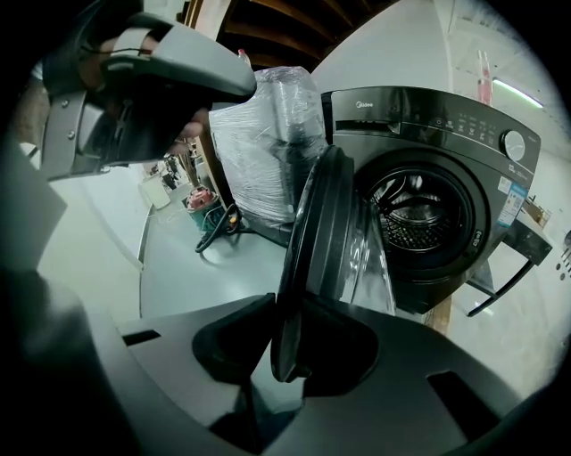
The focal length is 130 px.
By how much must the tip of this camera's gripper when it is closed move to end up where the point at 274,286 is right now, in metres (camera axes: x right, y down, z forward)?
(-0.080, 0.303, 0.696)

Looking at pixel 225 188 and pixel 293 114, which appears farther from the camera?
pixel 225 188

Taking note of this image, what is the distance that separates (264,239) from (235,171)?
1.872 ft

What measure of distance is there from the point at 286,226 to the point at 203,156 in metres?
1.093

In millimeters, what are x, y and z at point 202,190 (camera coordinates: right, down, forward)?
(-764, -352, 1066)

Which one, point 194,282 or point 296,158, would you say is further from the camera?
point 194,282

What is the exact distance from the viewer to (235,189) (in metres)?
0.945

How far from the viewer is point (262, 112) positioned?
1.652 ft

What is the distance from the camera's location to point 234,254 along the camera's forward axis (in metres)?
1.045

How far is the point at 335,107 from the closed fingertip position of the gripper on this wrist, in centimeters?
48.9

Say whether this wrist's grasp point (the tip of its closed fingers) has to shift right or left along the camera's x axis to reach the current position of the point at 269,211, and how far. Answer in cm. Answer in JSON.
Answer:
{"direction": "left", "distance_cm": 10.8}

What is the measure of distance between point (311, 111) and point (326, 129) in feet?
0.892

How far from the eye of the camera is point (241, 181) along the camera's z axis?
834 mm

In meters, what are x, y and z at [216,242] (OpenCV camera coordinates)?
(-0.677, 0.126, 1.180)

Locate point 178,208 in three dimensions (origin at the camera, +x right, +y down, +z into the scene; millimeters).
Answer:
(-1976, -372, 2034)

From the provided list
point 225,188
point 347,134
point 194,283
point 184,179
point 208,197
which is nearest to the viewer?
point 347,134

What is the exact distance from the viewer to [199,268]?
3.235 ft

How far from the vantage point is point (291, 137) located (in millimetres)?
578

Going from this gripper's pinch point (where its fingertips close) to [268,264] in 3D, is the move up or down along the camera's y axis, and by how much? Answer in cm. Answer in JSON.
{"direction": "down", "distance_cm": 19.2}

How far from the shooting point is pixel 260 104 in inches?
18.90

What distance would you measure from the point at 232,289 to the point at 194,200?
2.637ft

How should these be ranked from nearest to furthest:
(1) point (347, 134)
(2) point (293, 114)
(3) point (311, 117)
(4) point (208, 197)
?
(1) point (347, 134), (2) point (293, 114), (3) point (311, 117), (4) point (208, 197)

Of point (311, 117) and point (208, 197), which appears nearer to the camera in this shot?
point (311, 117)

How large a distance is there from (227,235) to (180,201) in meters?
2.008

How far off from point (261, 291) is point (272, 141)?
84.5cm

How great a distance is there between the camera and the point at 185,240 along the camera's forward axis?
130.1 centimetres

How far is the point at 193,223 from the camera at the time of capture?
60.08 inches
